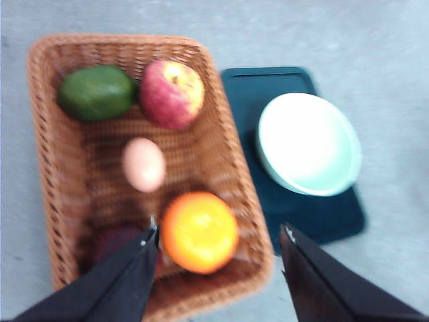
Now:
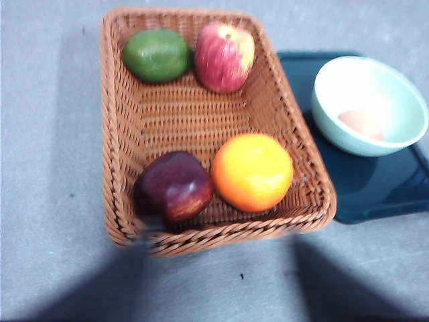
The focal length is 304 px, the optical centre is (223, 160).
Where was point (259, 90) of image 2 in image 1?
[207, 129]
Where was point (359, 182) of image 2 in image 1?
[294, 213]
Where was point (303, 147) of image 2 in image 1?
[247, 203]
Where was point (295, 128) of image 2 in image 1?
[240, 183]
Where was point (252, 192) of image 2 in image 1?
[199, 261]
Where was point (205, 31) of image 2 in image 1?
[151, 73]
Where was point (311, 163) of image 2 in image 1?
[253, 222]
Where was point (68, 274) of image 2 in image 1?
out of view
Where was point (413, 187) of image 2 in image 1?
[338, 213]
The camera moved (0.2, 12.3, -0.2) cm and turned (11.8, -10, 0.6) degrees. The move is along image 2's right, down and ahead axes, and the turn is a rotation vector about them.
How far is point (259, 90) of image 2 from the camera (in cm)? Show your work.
In image 1: (207, 129)
Lens distortion: small
With the camera's turn undone = (207, 129) rotated by (-11.8, 10, -0.6) degrees = (260, 192)
Parallax in y = 192 - 90 = 102 px
Pixels from centre = 192 - 160 = 32 px
Depth = (focal length * move down - pixels from centre * move ahead) / parallax = (304 * 12.3 - 32 * (-0.2)) / 102 = (3739.2 - (-6.4)) / 102 = 3745.6 / 102 = 36.7 cm
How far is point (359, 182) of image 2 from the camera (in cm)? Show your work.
In image 1: (294, 213)
Lens distortion: small
With the camera's turn undone = (294, 213) rotated by (-11.8, 10, -0.6) degrees = (361, 285)
Parallax in y = 285 - 182 = 103 px
Pixels from centre = 285 - 160 = 125 px
Depth = (focal length * move down - pixels from centre * move ahead) / parallax = (304 * 12.3 - 125 * (-0.2)) / 103 = (3739.2 - (-25)) / 103 = 3764.2 / 103 = 36.5 cm
